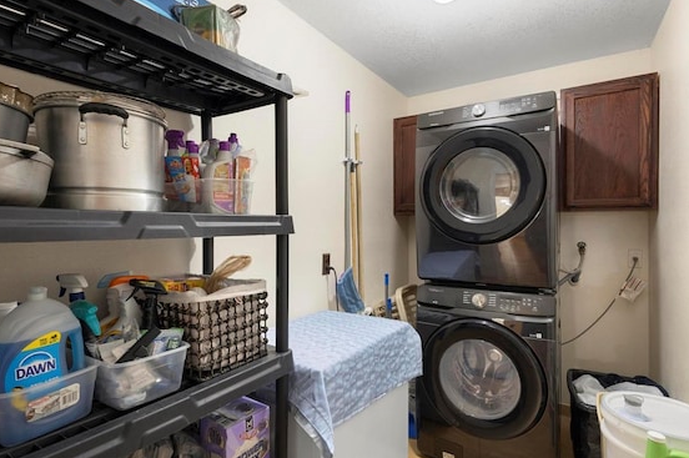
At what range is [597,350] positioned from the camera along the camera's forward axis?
245cm

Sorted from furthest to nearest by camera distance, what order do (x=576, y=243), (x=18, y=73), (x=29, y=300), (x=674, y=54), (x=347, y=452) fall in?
(x=576, y=243) > (x=674, y=54) > (x=347, y=452) > (x=18, y=73) > (x=29, y=300)

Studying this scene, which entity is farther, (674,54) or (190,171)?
(674,54)

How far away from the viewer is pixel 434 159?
204cm

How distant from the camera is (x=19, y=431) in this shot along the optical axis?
600 mm

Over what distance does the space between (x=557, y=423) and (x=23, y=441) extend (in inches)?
81.9

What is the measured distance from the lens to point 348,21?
194 centimetres

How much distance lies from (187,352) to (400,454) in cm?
117

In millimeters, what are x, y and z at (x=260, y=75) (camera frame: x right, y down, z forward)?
(-222, -402, 944)

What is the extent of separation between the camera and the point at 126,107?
28.0 inches

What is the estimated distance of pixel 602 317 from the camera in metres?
2.44

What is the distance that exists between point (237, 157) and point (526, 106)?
60.0 inches

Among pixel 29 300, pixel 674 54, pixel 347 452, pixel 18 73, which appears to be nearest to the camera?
pixel 29 300

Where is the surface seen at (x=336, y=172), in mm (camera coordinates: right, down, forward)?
(-52, -336, 2161)

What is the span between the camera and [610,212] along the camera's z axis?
7.87ft

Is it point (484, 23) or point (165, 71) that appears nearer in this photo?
point (165, 71)

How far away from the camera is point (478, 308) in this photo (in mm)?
1879

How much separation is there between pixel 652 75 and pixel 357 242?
188cm

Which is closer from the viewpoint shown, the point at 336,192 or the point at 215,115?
the point at 215,115

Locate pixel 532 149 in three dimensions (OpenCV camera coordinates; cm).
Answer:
(92, -39, 179)

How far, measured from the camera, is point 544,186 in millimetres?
1772

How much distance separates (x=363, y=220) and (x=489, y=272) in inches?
34.6

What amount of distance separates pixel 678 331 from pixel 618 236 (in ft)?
2.86
